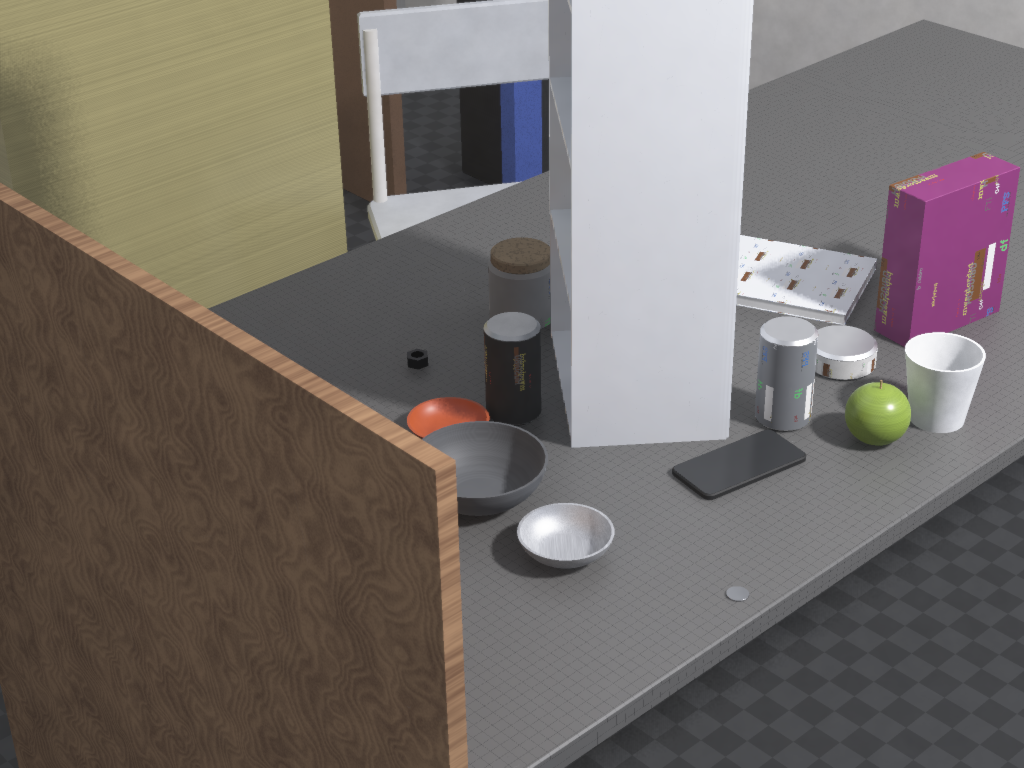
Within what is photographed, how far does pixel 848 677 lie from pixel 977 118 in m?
0.955

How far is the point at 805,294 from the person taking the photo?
2.283 m

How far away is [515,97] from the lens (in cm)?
428.0

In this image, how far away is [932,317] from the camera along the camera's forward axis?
7.180ft

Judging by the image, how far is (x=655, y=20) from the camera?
175.0 cm

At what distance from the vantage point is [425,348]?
7.256ft

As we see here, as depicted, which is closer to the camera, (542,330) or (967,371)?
(967,371)

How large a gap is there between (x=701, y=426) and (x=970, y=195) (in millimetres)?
458

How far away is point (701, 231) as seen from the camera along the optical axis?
73.90 inches

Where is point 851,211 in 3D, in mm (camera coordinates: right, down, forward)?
(494, -251, 2530)

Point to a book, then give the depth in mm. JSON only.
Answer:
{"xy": [801, 279], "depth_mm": 2319}

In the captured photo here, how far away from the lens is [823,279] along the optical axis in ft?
7.605

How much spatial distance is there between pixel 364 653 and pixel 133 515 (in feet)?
1.268

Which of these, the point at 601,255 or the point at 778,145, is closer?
the point at 601,255

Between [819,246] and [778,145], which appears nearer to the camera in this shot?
[819,246]

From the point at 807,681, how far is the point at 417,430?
1.184 meters

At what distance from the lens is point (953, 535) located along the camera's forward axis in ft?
10.777

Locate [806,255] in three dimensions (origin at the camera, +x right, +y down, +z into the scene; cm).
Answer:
(40.3, -17.6, 237.8)
